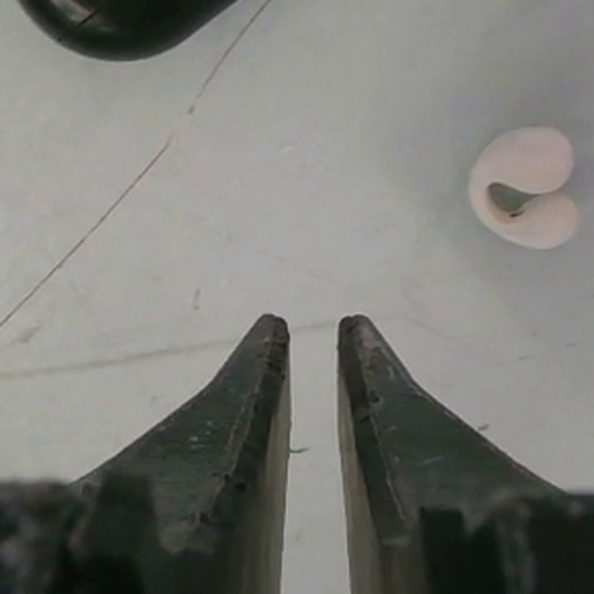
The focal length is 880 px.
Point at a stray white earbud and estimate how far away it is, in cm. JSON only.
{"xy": [525, 162], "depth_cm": 18.8}
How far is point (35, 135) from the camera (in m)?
0.180
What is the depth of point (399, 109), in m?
0.187
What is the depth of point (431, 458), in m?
0.086
